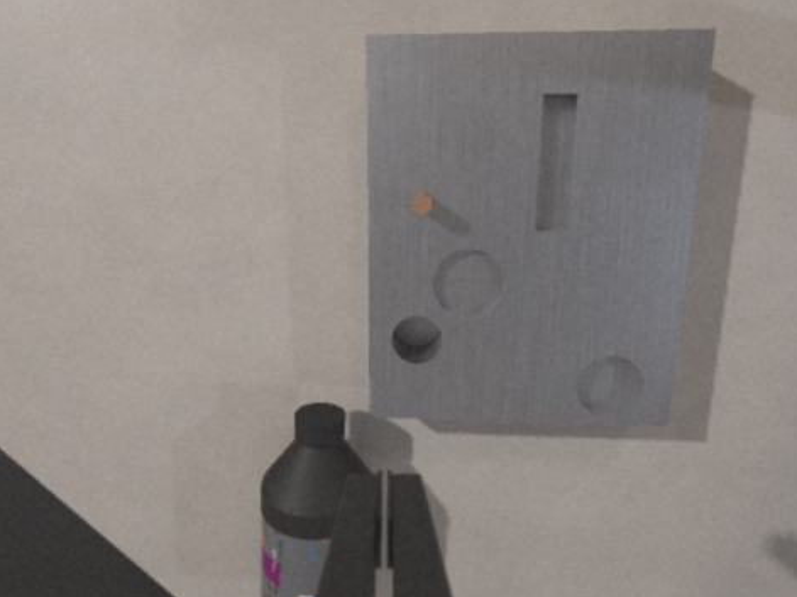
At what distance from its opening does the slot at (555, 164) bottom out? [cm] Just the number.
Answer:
1.1
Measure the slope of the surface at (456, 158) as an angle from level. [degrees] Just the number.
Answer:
0
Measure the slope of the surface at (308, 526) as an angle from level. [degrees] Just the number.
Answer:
3
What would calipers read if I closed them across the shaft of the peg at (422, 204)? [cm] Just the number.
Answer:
0.9
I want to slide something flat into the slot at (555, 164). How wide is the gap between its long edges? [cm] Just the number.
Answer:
1.7
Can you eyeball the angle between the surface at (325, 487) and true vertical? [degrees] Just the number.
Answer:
49
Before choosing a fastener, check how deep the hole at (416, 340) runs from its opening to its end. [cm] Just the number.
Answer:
2.9
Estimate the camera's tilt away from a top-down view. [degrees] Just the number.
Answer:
14
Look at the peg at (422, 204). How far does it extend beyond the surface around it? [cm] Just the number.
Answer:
2.0
